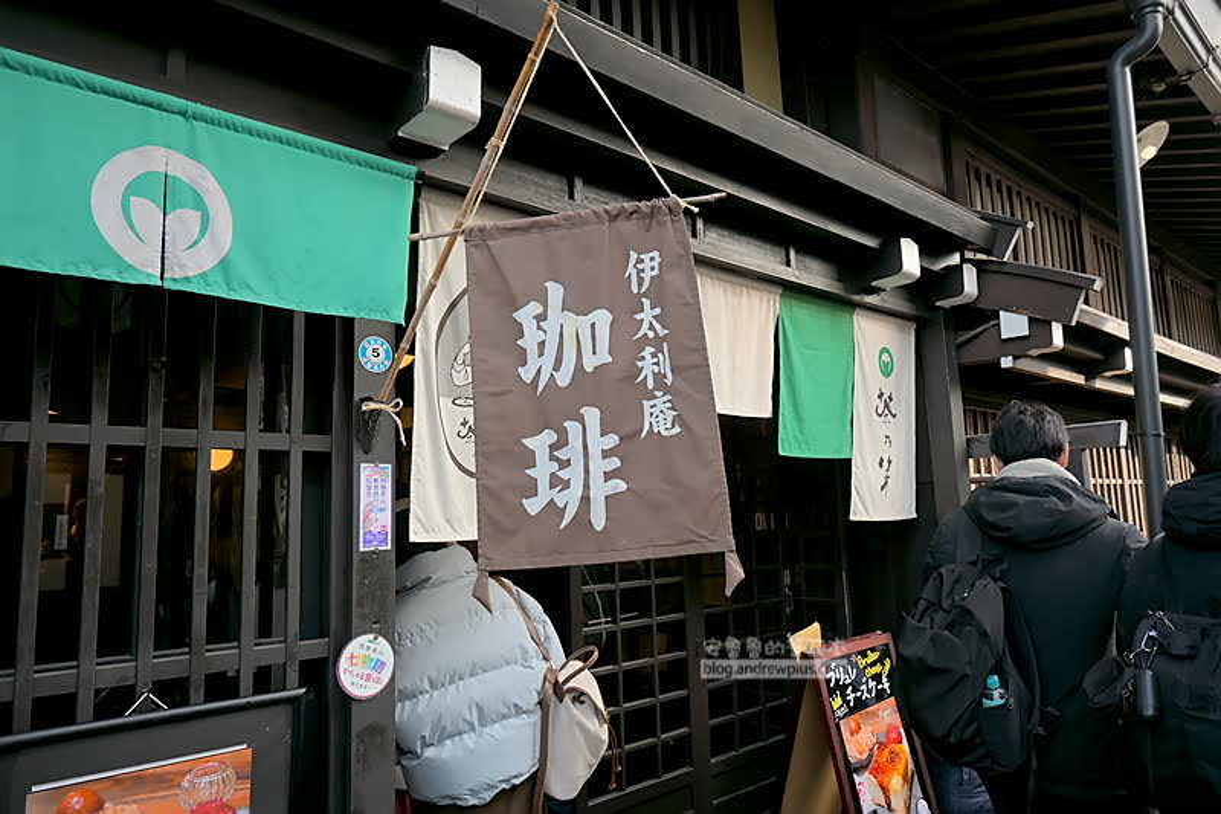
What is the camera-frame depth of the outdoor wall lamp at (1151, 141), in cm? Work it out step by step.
Opposite edges: (1166, 121), (1138, 164)
Physical span across the line of sight ≈ 41.9 cm
Apparent span = sqrt((1166 - 1138)^2 + (164 - 121)^2) = 51 px
Focal length ≈ 770 px
Distance from the camera = focal length * physical span / apparent span = 770 * 41.9 / 51 = 632.6 cm
